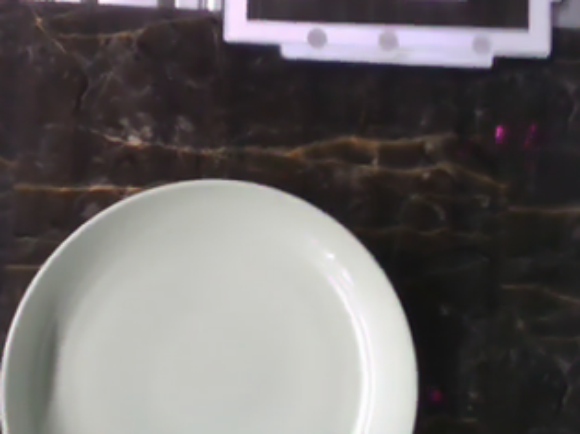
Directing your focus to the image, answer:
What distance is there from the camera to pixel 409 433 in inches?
15.66

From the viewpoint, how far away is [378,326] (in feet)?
1.351

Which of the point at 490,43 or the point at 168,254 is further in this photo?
the point at 490,43

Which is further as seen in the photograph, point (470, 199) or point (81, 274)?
point (470, 199)

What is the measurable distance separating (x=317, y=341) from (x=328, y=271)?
1.43 inches

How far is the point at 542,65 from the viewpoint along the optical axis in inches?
17.83

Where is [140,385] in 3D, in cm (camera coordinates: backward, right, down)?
(-40.9, -7.4, 8.4)

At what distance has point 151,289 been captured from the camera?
16.26 inches

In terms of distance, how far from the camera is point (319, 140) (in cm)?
43.5

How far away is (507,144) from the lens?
44.7cm

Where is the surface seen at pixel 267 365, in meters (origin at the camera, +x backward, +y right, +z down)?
(-0.419, -0.011, 0.075)

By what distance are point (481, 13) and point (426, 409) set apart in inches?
8.20

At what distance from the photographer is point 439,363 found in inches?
17.08

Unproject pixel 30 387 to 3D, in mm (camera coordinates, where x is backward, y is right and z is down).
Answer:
(-390, -124, 81)

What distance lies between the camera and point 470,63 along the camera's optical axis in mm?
444

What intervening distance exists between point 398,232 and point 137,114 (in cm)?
14.8

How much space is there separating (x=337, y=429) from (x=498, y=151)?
16.7 cm

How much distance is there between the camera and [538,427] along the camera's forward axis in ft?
1.437

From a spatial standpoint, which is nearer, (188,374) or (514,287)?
(188,374)

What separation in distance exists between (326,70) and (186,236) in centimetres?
11.4

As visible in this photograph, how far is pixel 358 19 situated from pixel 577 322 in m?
0.196
